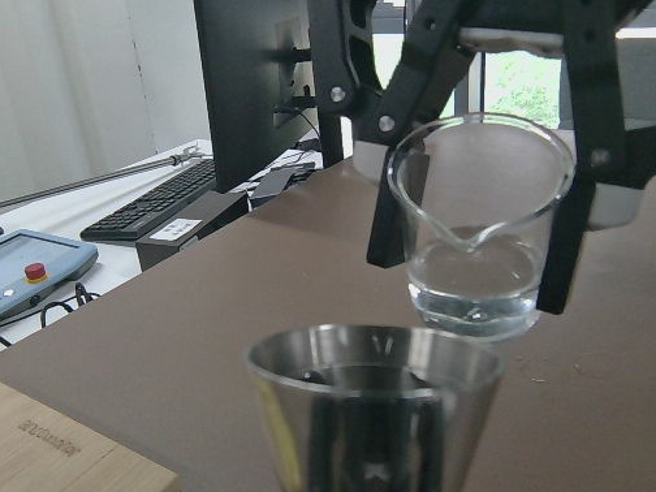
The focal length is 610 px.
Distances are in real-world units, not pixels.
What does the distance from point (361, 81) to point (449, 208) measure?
1.95 inches

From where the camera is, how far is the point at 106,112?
2396mm

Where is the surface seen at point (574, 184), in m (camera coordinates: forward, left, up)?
(0.157, -0.063, 0.016)

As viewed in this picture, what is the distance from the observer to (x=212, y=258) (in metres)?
0.78

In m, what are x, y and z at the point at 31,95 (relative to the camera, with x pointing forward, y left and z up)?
(2.473, 1.227, 0.623)

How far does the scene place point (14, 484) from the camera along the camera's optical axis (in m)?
0.42

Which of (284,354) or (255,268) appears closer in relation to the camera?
(284,354)

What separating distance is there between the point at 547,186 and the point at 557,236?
0.054 feet

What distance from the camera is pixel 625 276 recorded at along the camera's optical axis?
0.66 meters

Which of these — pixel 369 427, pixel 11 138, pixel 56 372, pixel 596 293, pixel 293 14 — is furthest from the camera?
pixel 11 138

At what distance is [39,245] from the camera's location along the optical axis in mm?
1050

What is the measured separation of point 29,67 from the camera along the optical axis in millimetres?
2408

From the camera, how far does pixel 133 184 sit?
4.512 ft

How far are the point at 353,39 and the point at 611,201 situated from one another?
87mm

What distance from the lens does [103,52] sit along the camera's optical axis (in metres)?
2.27

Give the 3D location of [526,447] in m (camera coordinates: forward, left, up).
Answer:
(0.446, -0.145, -0.147)

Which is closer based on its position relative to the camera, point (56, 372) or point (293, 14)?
point (56, 372)

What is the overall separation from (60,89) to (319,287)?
84.48 inches

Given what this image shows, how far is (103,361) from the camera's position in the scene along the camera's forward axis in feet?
1.92

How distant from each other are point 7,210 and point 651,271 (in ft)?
3.96

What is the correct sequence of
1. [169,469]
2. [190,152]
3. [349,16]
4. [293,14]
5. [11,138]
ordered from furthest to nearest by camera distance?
1. [11,138]
2. [190,152]
3. [293,14]
4. [169,469]
5. [349,16]

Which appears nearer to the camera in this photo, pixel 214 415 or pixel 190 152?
pixel 214 415
